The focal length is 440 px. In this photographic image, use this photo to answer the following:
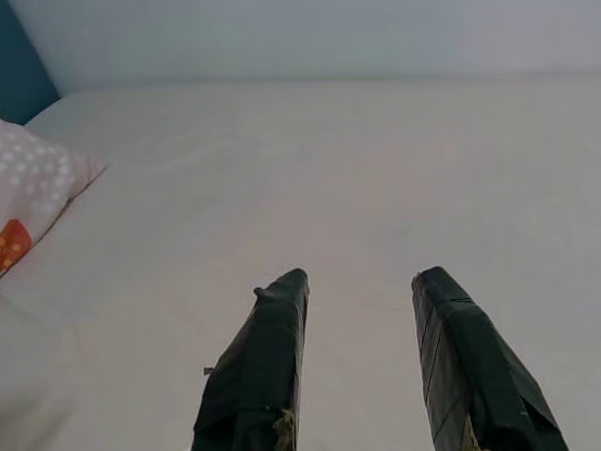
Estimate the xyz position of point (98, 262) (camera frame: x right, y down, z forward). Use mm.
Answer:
(-271, 50, 602)

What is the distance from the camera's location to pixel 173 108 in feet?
3.00

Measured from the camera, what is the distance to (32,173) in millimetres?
672

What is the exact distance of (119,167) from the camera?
2.577 feet

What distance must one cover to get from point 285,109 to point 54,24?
54.3 cm

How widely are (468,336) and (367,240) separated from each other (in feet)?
1.59

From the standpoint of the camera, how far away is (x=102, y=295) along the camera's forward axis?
55.3 cm

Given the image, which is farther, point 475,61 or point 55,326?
point 475,61

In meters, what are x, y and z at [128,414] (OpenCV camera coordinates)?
(-0.164, 0.181, 0.426)

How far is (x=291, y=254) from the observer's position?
0.55 meters

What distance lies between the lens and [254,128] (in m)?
0.82

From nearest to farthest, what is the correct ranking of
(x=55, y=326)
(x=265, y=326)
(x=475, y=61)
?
1. (x=265, y=326)
2. (x=55, y=326)
3. (x=475, y=61)

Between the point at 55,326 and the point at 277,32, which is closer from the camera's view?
the point at 55,326

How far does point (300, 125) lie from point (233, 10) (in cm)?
28.5

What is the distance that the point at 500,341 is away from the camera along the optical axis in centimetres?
7.2

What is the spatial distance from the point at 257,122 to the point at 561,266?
56.5 centimetres

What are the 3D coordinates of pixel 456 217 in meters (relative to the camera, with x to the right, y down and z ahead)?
(0.203, -0.010, 0.564)

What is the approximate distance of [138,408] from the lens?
42.9 centimetres

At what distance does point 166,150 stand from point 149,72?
29.5 centimetres

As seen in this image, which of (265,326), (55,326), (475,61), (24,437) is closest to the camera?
(265,326)

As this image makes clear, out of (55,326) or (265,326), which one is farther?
(55,326)

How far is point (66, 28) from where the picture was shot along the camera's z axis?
0.96 m

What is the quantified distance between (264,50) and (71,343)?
2.198ft
